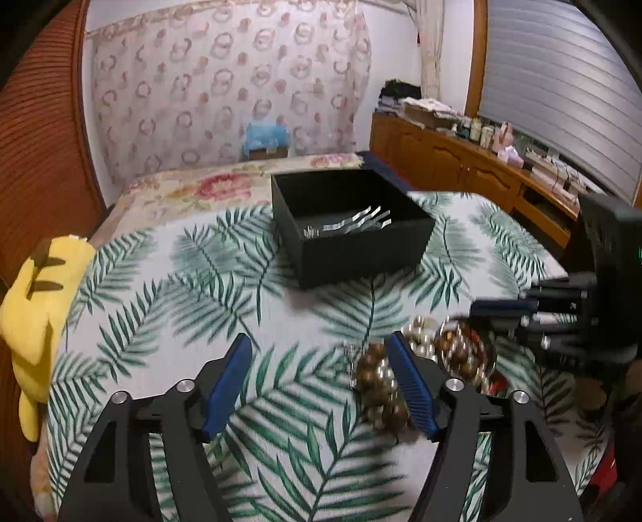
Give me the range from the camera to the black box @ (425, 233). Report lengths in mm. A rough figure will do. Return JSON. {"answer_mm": 209}
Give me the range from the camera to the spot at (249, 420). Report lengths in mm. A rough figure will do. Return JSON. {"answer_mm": 130}
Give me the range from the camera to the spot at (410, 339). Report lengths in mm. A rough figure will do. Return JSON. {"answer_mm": 160}
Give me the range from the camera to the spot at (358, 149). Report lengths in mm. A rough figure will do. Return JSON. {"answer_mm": 2114}
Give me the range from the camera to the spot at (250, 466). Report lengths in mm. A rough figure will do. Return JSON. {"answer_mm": 108}
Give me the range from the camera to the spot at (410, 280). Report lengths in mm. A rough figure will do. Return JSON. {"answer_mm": 228}
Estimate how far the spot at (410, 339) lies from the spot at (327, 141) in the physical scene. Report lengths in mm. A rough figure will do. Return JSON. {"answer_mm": 2146}
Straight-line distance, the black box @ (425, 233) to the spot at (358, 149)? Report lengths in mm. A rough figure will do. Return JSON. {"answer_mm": 2233}
